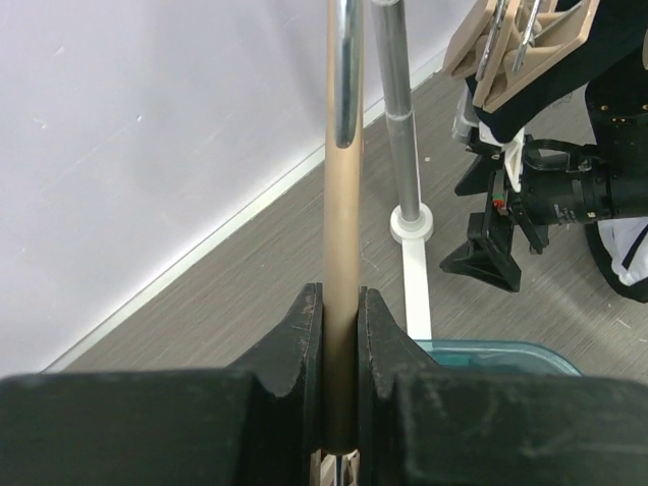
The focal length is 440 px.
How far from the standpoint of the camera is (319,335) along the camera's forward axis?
0.110 metres

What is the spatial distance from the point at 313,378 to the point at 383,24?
0.271 meters

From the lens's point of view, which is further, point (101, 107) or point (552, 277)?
point (552, 277)

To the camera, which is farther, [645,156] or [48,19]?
[48,19]

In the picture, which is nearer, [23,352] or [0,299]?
[0,299]

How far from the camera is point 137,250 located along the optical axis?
61.1cm

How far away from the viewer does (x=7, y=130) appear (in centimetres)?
40.1

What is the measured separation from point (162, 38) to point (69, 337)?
17.98 inches

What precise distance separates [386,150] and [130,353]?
0.472 metres

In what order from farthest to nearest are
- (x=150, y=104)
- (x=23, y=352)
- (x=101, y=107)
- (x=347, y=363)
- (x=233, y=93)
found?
(x=23, y=352), (x=233, y=93), (x=150, y=104), (x=101, y=107), (x=347, y=363)

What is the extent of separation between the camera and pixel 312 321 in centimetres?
10.9

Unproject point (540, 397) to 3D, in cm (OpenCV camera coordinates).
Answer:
(1.6, 1.2, 3.2)

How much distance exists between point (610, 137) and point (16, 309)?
2.118ft

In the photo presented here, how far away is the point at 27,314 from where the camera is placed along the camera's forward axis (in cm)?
57.0

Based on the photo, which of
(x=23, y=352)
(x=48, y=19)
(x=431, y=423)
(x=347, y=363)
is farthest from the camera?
(x=23, y=352)

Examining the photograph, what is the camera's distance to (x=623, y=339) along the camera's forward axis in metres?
0.503

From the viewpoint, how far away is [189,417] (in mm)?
34

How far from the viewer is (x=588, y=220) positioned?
32.7 centimetres

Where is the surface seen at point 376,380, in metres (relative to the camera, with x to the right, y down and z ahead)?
(0.008, 0.022, 0.070)

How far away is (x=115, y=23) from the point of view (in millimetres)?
392

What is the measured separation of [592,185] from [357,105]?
26.6cm

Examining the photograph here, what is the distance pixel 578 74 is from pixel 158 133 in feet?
1.386

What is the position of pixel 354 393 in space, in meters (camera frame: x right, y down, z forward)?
(0.008, 0.038, 0.109)
